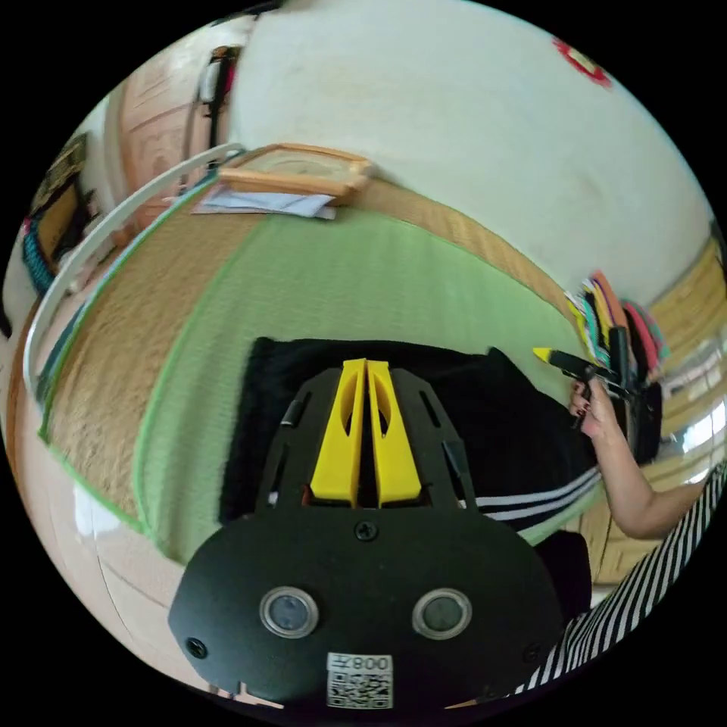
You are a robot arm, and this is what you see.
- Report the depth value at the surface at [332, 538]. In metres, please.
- 0.05 m
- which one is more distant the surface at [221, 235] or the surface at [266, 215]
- the surface at [266, 215]
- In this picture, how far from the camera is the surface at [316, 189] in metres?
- 0.35 m
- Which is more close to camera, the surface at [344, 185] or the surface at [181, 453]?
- the surface at [181, 453]
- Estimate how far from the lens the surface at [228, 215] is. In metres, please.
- 0.32 m
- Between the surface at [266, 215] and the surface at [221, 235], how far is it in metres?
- 0.11 m
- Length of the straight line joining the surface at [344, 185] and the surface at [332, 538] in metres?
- 0.54 m
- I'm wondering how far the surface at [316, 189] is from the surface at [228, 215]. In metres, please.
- 0.20 m
